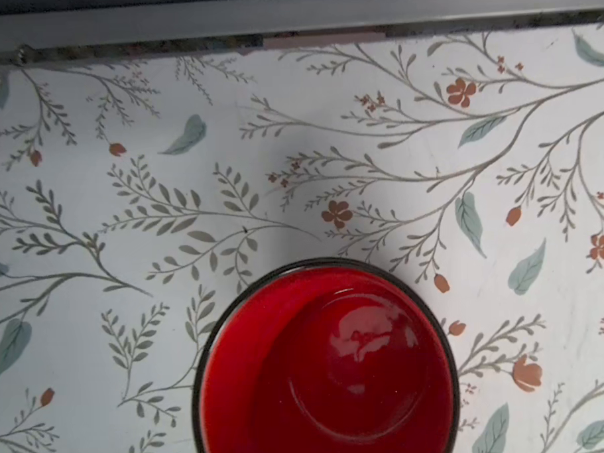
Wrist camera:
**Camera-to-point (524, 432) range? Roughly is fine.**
Around 8 inches.

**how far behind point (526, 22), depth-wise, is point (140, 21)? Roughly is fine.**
Around 3 inches deeper.

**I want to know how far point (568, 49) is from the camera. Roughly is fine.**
Depth: 9 inches.

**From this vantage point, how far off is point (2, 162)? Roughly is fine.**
Somewhere near 12 inches.

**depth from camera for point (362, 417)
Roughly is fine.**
I'd estimate 9 inches.

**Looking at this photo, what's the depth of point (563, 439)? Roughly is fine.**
Roughly 8 inches.

